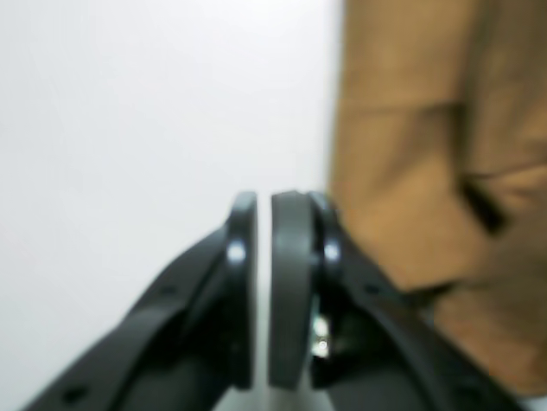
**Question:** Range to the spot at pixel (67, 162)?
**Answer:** Maybe 7.0 in.

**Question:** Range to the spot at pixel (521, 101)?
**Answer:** Maybe 6.1 in.

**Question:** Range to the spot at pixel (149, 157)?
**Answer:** Maybe 6.9 in.

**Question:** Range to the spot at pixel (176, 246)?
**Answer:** Maybe 7.1 in.

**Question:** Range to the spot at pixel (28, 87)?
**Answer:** Maybe 6.9 in.

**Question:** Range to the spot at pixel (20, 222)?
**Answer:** Maybe 7.1 in.

